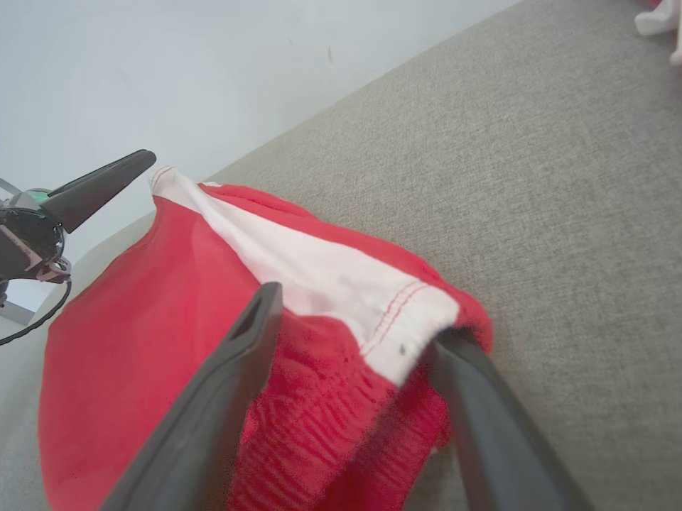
the surface at (298, 168) rearward offset from the surface at (625, 363): 0.19 m
the surface at (91, 206) z-depth: 0.27 m
distance camera to the surface at (550, 397): 0.09 m
estimated 3D distance, the surface at (8, 138) to the surface at (550, 397): 0.87 m
the surface at (76, 168) range from camera: 0.66 m
the surface at (590, 30) depth (from camera): 0.18 m
true distance the surface at (590, 30) to the surface at (625, 363): 0.18 m
